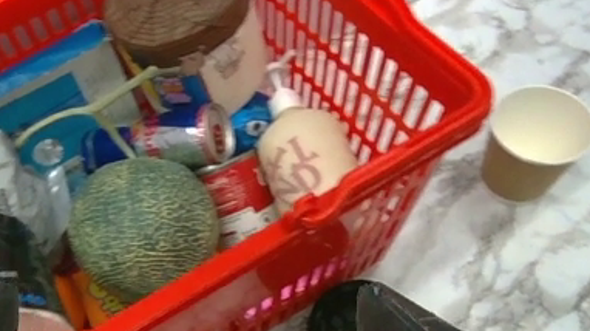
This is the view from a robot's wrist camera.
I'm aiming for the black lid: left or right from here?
right
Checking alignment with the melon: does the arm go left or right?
left
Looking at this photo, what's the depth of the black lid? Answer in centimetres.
53.1
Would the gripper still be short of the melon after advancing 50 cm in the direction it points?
No
